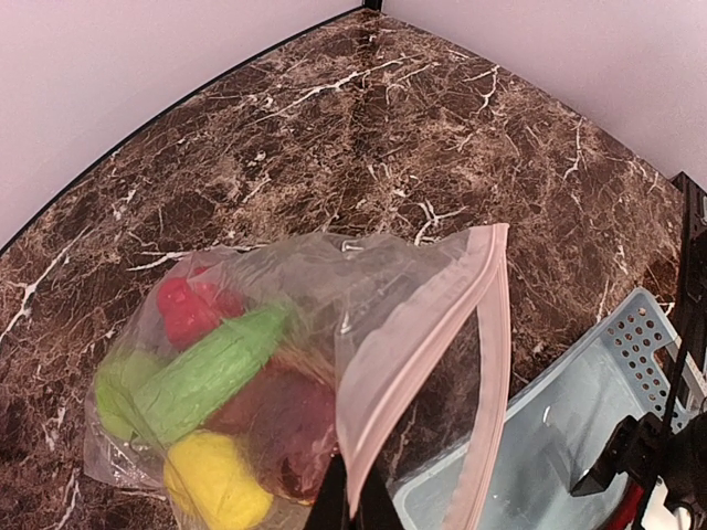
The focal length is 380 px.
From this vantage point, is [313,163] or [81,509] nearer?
[81,509]

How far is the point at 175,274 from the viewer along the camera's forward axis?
1.071ft

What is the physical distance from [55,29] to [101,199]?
211mm

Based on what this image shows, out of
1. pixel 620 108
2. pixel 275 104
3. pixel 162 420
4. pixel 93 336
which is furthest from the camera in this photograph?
pixel 620 108

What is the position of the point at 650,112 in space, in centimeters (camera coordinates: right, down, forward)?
(54.6, -27.6, 48.1)

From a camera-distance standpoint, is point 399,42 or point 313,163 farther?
point 399,42

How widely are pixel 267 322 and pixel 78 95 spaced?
1.237 ft

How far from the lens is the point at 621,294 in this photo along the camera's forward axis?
1.197 ft

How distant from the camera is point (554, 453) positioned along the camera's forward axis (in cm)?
27.9

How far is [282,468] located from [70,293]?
0.291m

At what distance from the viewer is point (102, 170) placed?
1.309 ft

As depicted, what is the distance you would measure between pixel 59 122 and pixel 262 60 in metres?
0.315

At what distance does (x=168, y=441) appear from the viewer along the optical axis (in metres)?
0.205

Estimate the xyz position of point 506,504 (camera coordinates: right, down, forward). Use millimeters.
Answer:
(139, 202, 259)

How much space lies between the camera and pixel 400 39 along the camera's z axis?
58.4cm

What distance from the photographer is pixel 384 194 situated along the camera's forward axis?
0.403 m

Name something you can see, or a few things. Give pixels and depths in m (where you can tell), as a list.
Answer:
- green cucumber [210,370]: 0.220 m
- pinkish zipper [431,337]
- red pepper [186,309]

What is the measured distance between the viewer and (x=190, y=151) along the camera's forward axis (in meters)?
0.417
